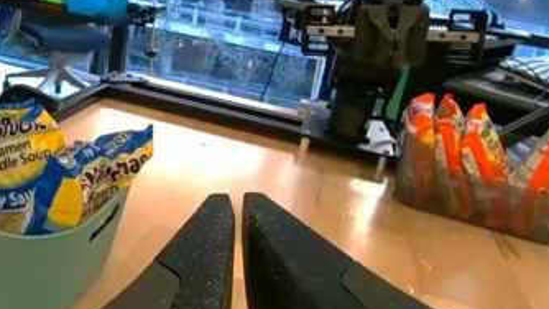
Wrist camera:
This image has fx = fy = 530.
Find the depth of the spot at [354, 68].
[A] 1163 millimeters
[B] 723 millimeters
B
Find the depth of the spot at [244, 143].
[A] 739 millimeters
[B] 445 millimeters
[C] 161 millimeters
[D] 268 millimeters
A
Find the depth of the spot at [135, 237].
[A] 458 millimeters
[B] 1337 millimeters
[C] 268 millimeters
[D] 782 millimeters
A
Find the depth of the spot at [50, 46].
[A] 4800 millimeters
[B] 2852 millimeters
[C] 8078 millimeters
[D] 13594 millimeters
B
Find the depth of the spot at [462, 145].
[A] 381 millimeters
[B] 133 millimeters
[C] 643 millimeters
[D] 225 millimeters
C
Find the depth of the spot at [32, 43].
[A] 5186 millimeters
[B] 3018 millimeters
B
